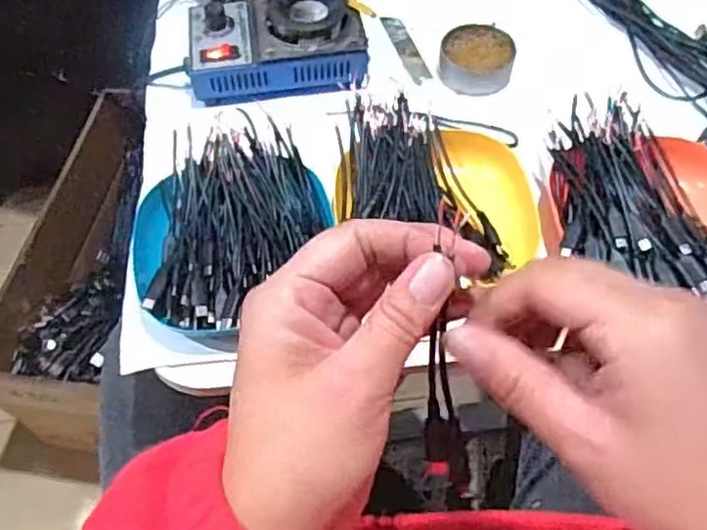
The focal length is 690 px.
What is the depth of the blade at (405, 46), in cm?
62.8
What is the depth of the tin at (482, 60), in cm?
59.7
